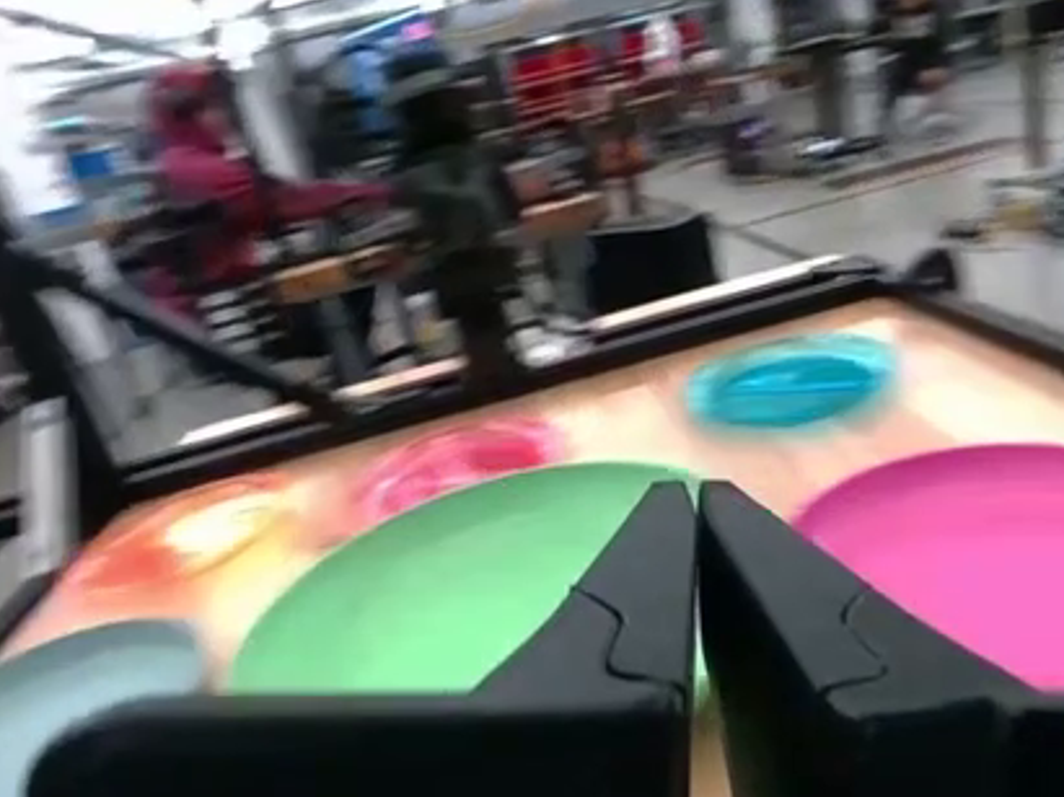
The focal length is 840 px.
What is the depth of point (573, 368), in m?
0.758
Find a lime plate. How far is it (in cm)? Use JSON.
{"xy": [412, 611], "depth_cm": 42.8}
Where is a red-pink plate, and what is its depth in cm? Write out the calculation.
Location: (464, 456)
Edges: (359, 494), (552, 428)
Span in the image = √((552 − 359)² + (494 − 428)²) = 204 px
True span ≈ 15.2 cm
Distance = focal length × true span / span in the image = 840 × 15.2 / 204 = 62.6 cm
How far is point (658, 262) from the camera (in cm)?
251.6
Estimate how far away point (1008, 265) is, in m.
3.295
